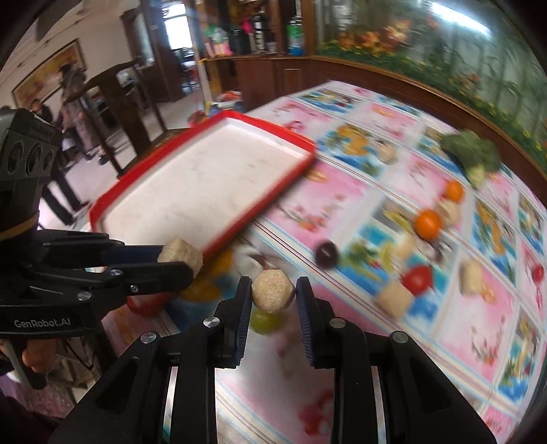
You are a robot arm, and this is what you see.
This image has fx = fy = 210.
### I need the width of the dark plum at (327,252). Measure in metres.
0.023

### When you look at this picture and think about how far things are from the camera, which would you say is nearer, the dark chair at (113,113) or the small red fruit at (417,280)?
small red fruit

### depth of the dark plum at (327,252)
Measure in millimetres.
178

